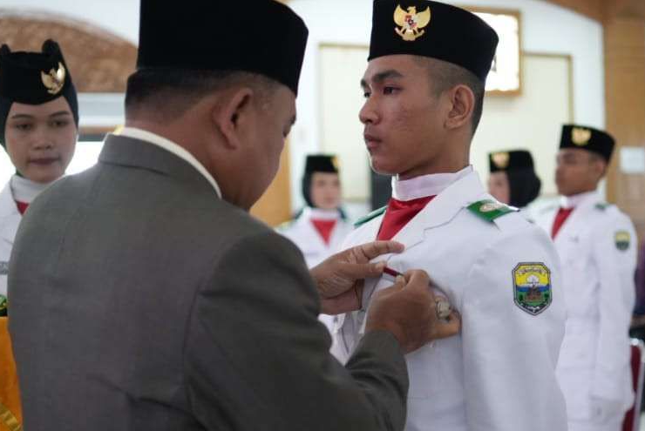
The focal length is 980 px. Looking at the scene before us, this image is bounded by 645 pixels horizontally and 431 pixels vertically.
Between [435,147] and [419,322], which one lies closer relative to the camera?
[419,322]

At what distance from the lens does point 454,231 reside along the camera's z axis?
1750 millimetres

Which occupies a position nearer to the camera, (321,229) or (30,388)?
(30,388)

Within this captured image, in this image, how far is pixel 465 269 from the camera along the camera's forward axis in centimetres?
168

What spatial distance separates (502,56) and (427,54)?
810cm

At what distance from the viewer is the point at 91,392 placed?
1.21m

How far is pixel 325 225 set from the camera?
638 centimetres

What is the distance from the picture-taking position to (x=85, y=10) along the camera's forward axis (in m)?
8.06

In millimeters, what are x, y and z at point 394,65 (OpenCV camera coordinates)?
(140, -291, 1923)

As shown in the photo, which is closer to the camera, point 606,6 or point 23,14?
point 23,14

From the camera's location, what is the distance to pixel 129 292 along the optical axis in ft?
3.88

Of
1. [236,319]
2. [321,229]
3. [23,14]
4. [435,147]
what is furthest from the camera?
[23,14]

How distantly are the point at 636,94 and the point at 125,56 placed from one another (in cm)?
539

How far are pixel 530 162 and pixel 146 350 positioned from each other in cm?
478

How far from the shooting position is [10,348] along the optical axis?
6.52 ft

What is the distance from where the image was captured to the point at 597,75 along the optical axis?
1035cm

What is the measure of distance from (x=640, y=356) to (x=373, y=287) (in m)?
2.93

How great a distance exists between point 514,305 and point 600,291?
7.16ft

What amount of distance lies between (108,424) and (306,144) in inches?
302

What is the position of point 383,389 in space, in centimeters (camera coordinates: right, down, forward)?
(8, 23, 129)

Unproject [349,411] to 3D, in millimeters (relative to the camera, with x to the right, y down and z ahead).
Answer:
(32, 236, 1177)

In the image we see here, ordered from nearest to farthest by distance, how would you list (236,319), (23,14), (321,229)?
(236,319) → (321,229) → (23,14)

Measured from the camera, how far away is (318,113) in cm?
890
